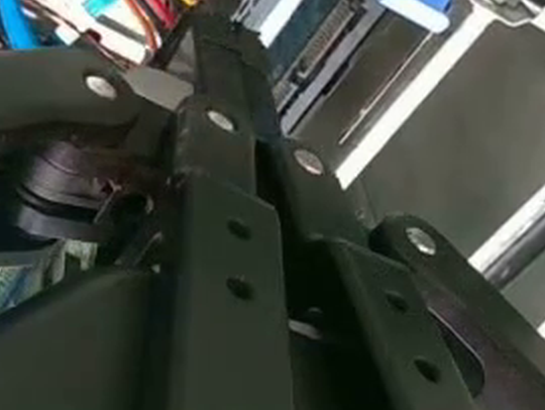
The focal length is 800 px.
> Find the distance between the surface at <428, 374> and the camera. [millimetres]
approx. 91 millimetres
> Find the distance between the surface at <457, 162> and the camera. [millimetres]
approx. 283 millimetres
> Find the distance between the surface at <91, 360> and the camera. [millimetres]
approx. 74 millimetres
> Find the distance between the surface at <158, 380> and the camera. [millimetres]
approx. 70 millimetres
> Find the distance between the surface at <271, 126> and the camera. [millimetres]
approx. 132 millimetres
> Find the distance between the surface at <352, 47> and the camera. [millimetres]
approx. 197 millimetres
